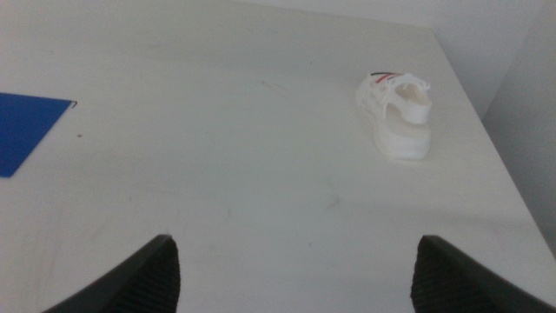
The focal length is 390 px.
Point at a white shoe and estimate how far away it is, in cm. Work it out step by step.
Position in the image: (398, 120)
Opposite edges: (392, 156), (394, 73)
Apparent span = √((394 − 392)² + (156 − 73)²) = 83 px
True span ≈ 7.6 cm
Depth = focal length × true span / apparent span = 390 × 7.6 / 83 = 35.7 cm
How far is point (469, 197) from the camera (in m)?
0.336
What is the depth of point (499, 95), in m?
0.654
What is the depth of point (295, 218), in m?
0.296
